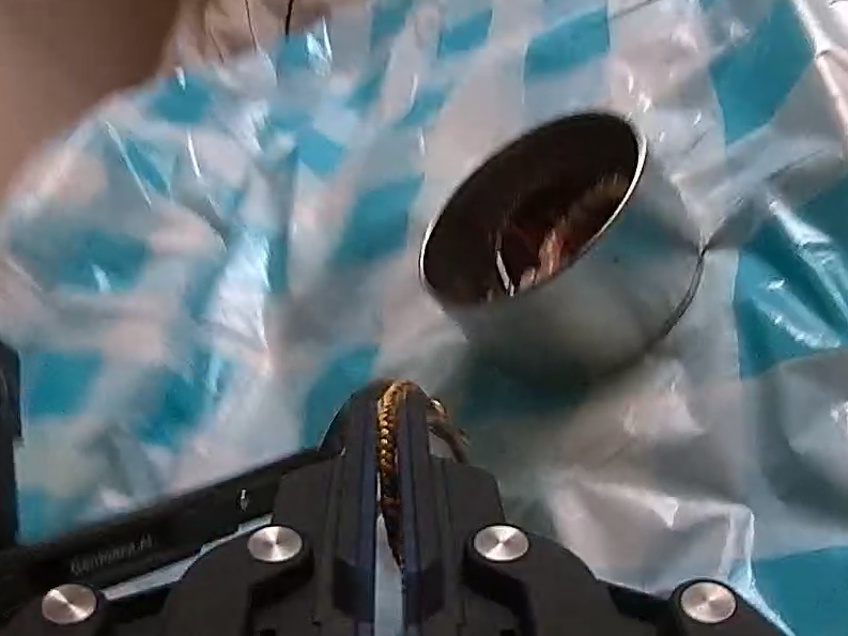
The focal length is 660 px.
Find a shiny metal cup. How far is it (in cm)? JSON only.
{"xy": [612, 298], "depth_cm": 19.6}
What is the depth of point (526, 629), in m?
0.065
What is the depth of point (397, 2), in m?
0.651
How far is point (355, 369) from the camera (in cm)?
31.0
